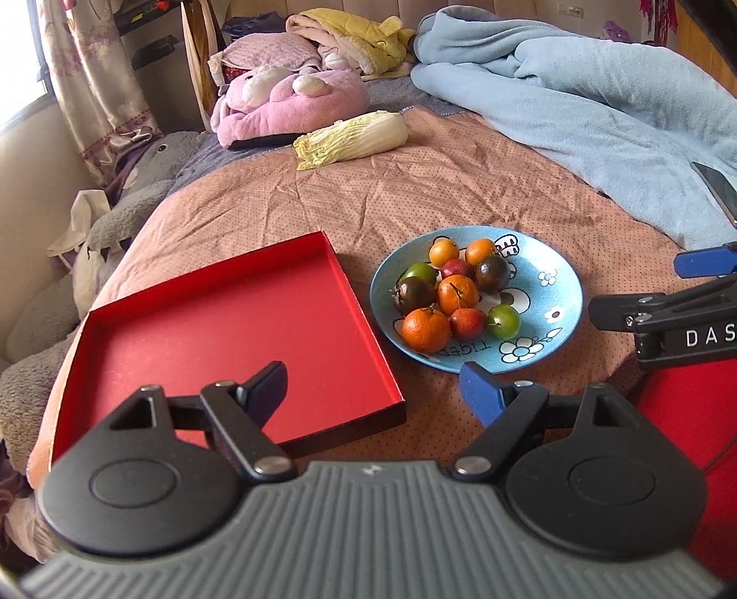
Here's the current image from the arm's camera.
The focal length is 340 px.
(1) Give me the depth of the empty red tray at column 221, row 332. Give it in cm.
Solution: 32.9
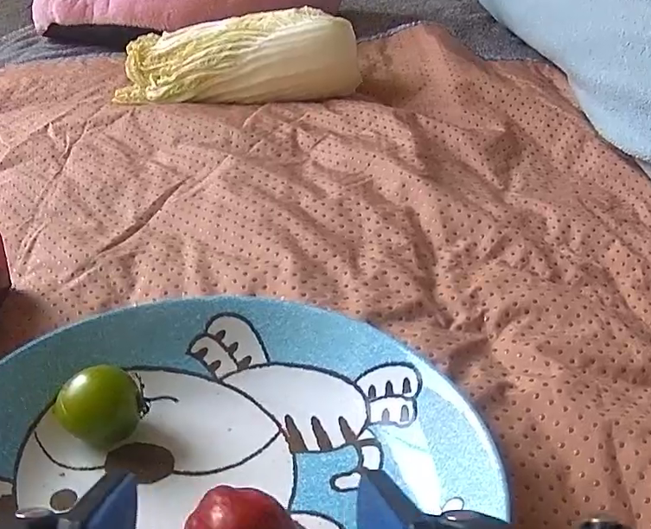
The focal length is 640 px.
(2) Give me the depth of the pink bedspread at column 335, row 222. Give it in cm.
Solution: 36.1
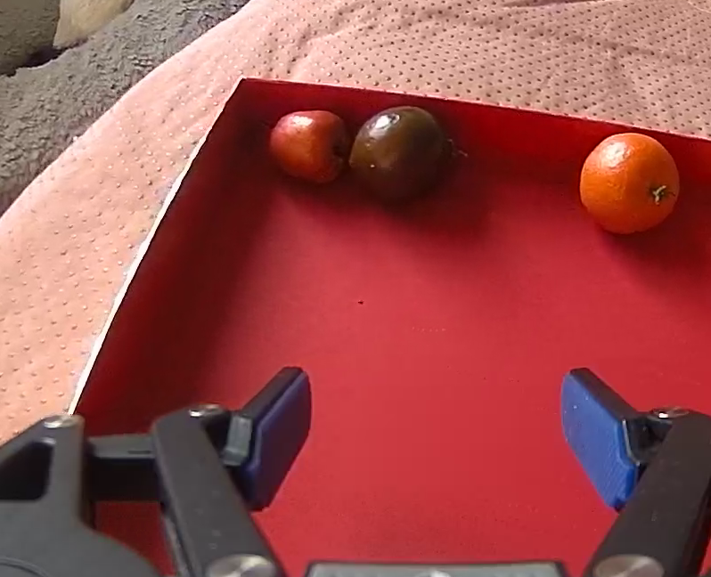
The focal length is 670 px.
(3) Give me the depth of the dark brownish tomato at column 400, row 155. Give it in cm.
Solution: 24.4
